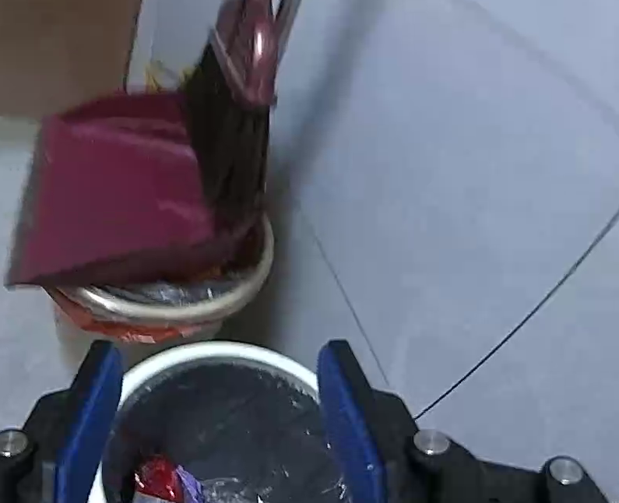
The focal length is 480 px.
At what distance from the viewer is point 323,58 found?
50.9cm

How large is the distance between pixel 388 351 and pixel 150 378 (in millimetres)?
217

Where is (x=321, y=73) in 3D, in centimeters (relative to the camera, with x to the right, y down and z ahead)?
(1.8, -20.0, 51.7)

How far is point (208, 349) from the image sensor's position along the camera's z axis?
0.43 meters

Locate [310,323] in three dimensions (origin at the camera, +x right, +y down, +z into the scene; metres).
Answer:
(0.002, 0.084, 0.560)

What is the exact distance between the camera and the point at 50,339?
63.4cm

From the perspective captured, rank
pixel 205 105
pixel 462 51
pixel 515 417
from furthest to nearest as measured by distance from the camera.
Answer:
pixel 205 105 > pixel 462 51 > pixel 515 417

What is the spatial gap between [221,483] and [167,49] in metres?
0.59

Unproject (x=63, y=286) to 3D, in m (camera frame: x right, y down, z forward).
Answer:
(-0.218, 0.033, 0.387)

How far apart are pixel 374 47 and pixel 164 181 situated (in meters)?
0.26

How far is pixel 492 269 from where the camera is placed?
0.33 metres

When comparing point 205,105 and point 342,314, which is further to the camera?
point 342,314

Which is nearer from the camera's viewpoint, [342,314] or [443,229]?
[443,229]

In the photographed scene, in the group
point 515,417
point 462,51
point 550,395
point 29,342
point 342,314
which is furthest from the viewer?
point 29,342

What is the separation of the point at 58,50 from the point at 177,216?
545 millimetres

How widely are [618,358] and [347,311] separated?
0.29 meters

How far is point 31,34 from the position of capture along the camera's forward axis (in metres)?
0.69

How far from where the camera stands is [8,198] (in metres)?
0.77

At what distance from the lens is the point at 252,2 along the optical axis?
36.4cm

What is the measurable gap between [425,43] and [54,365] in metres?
0.63

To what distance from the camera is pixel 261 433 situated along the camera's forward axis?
0.48 meters

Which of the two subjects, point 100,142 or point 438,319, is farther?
point 100,142

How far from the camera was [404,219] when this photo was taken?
416 millimetres
